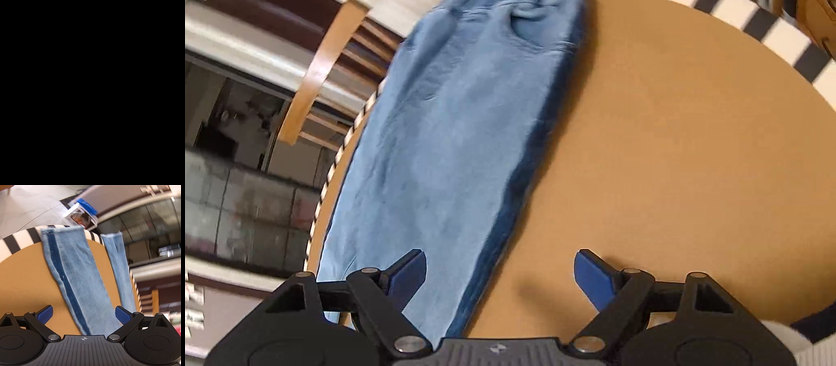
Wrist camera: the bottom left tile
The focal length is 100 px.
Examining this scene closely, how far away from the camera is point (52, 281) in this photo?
171 mm

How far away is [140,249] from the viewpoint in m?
2.883

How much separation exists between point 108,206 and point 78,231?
1.430 meters

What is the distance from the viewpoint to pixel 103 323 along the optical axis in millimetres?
246

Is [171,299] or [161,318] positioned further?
[171,299]

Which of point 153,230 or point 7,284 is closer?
point 7,284

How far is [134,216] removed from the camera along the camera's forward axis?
145.1cm

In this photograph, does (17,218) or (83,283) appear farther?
(17,218)

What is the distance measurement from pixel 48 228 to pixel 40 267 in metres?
0.081

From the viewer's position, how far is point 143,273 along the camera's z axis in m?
2.076

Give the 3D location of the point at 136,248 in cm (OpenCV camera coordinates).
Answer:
(147.1, -86.2, 298.1)

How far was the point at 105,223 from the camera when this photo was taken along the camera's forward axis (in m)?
1.673

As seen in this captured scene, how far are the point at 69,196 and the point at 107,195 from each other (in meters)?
0.774

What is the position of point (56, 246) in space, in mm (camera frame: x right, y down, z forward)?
(-62, -55, 182)

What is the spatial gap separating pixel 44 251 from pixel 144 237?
78.60 inches

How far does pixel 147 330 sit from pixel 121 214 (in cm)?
183.0

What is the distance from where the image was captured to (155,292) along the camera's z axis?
30.53 inches

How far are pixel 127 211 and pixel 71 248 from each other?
1.695 m

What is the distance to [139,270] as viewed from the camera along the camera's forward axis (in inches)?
85.13

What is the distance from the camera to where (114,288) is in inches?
12.83

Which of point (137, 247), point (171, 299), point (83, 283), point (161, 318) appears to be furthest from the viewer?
point (137, 247)

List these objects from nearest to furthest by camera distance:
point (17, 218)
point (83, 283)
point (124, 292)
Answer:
1. point (83, 283)
2. point (124, 292)
3. point (17, 218)

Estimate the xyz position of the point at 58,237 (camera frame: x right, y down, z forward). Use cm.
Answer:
(-6.2, -7.4, 18.7)
